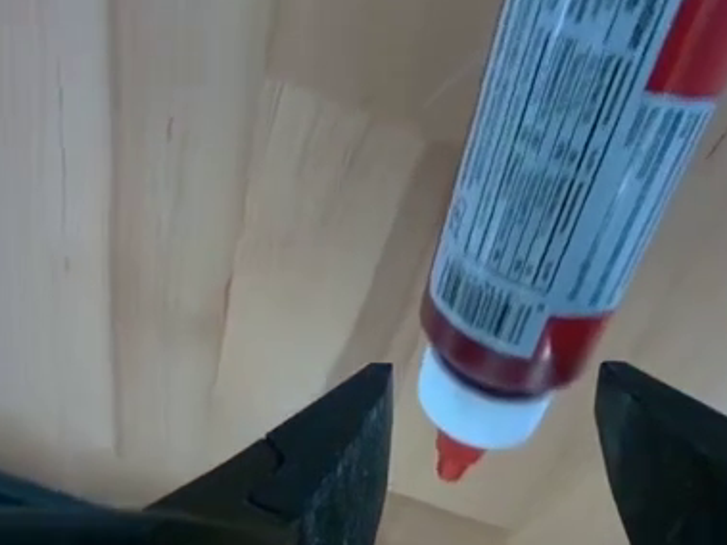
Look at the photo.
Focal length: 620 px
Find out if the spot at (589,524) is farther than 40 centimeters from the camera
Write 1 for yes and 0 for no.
0

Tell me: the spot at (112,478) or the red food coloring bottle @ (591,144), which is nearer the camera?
The red food coloring bottle @ (591,144)

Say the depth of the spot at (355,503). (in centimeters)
~7.8 centimeters

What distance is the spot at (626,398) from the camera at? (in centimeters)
~8.9 centimeters

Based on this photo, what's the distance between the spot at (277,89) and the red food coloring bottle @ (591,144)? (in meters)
~0.068 meters

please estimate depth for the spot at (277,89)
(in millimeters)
~126 millimeters

